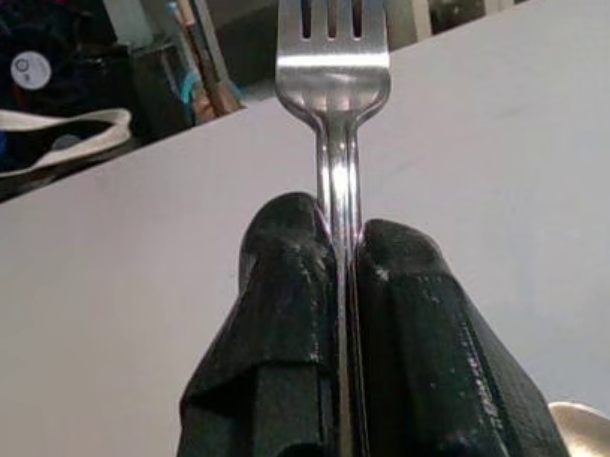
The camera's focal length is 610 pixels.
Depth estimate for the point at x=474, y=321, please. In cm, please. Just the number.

6.9

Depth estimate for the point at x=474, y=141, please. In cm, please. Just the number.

42.3

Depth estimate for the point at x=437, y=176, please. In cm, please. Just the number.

39.5

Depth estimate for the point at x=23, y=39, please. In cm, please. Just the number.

79.9

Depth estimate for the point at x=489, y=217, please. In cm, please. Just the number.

34.2

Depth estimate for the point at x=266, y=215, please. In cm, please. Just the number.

9.7

